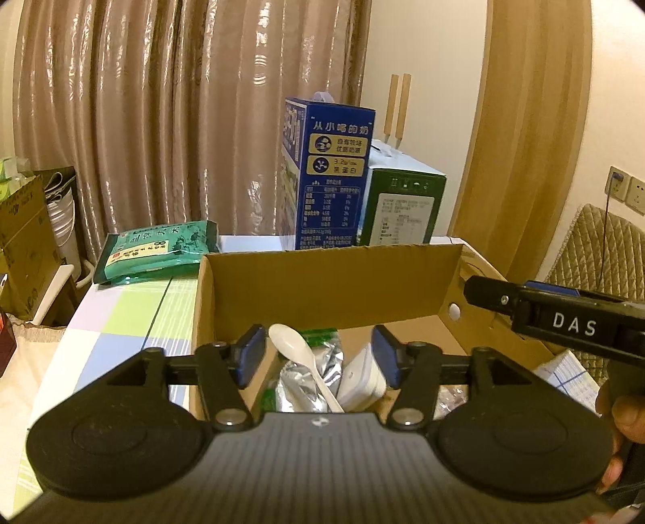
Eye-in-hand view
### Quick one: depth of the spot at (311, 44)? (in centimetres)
105.4

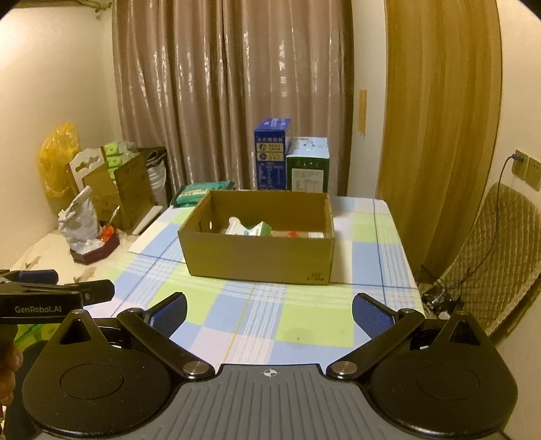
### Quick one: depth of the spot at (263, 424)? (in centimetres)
4.0

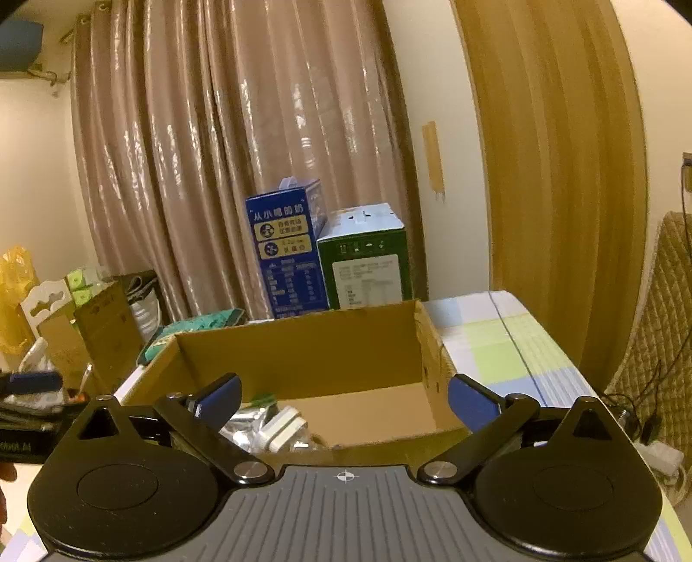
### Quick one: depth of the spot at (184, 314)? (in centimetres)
155.3

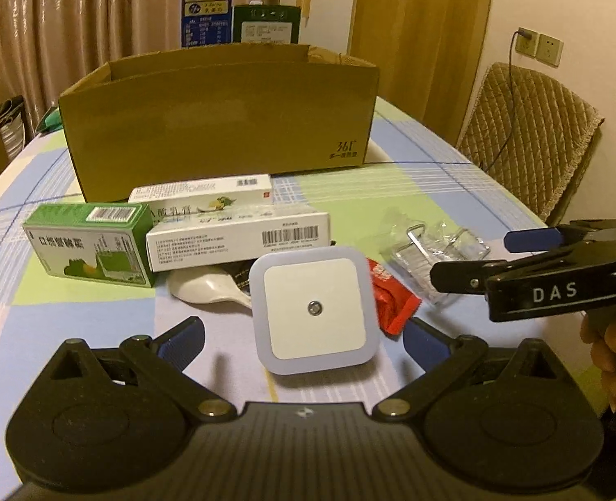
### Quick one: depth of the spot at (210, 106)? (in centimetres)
24.8

